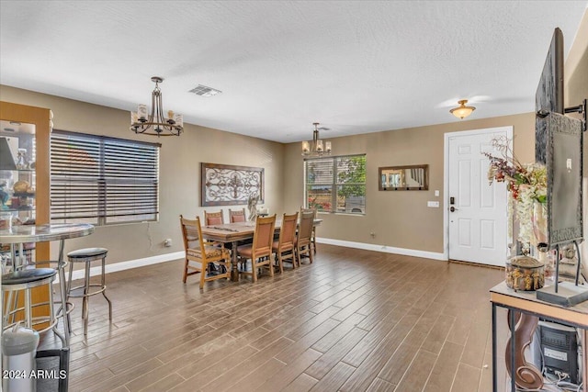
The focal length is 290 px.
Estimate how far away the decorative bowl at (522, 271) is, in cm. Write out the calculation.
Edges: (505, 273), (544, 273)
Real span ~ 21.1 cm
Apparent span = 544 - 505 = 39 px
Depth = focal length * real span / apparent span = 290 * 21.1 / 39 = 156.9 cm
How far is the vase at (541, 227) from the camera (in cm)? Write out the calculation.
Edges: (536, 202), (539, 245)
Real span ~ 26.1 cm
Apparent span = sqrt((539 - 536)**2 + (245 - 202)**2) = 43 px
Depth = focal length * real span / apparent span = 290 * 26.1 / 43 = 176.0 cm
